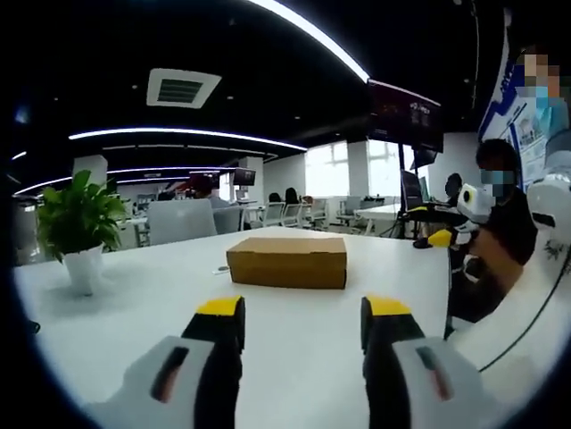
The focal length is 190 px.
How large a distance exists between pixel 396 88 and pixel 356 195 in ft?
14.641

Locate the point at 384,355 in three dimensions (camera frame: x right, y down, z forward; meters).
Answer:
(0.034, 0.054, 0.053)

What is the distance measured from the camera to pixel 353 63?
5.354 ft

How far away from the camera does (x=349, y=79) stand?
7.711 ft

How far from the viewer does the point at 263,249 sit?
0.458 metres

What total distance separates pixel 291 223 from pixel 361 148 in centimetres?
301.2

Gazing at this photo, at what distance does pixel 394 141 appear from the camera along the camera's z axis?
0.890 meters

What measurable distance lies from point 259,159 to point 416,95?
5.796 m

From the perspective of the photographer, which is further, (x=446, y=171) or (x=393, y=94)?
(x=446, y=171)

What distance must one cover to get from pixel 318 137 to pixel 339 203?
2012mm

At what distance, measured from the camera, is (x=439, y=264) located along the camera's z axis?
18.31 inches

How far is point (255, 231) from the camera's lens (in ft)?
4.037

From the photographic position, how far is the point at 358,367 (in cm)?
18.1

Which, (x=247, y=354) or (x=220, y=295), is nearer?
(x=247, y=354)

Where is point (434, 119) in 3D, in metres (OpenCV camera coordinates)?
(0.875, -0.633, 0.864)

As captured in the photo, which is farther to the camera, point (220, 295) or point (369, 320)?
point (220, 295)

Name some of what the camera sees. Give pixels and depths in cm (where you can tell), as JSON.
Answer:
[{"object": "brown cardboard shoe box", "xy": [286, 264], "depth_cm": 42.9}, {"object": "potted plant", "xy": [78, 229]}, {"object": "person", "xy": [499, 223]}, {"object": "white table", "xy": [133, 295]}]

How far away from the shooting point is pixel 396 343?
55 mm
